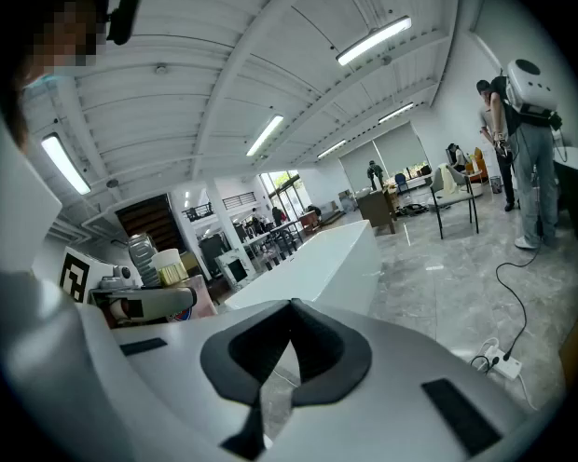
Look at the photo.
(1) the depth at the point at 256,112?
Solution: 2.0 metres
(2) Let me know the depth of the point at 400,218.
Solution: 2.4 metres
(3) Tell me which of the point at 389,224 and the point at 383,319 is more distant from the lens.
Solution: the point at 389,224
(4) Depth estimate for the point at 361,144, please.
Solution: 4.8 metres
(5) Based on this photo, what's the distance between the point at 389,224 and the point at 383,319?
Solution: 1.7 metres
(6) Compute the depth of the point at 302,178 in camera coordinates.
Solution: 5.5 metres
